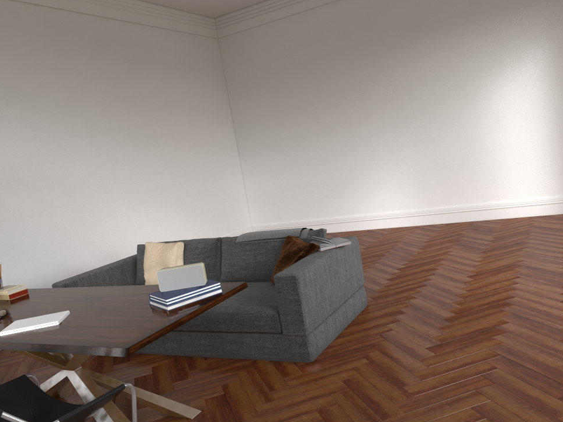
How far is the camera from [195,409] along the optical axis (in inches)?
126

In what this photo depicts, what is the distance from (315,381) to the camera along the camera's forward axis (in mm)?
3338

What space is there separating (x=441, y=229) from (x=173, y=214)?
3.96 meters

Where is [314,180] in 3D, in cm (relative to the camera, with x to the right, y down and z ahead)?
(57, -51, 886)

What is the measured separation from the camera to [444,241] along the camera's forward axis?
674cm

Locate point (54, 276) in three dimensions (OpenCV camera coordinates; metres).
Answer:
(-2.60, 0.75, 5.94)

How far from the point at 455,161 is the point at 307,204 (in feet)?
8.45

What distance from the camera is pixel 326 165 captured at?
28.6 ft

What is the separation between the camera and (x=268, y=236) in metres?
4.72

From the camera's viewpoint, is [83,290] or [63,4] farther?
[63,4]

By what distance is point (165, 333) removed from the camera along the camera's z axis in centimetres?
252

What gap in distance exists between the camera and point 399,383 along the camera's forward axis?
312cm

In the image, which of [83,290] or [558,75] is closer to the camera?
[83,290]

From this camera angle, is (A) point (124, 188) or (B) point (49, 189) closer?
(B) point (49, 189)

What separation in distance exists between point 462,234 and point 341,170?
7.83 ft

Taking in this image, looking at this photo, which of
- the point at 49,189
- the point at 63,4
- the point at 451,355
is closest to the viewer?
the point at 451,355

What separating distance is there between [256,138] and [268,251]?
16.0ft

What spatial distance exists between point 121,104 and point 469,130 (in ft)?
16.2

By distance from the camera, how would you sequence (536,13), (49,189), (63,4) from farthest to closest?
(536,13) → (63,4) → (49,189)

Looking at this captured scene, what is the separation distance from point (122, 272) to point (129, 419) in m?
2.34

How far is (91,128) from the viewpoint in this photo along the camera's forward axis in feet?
21.7

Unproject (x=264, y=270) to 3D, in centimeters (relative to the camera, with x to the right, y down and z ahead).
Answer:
(-15, 54, 468)

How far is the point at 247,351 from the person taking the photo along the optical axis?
3893mm
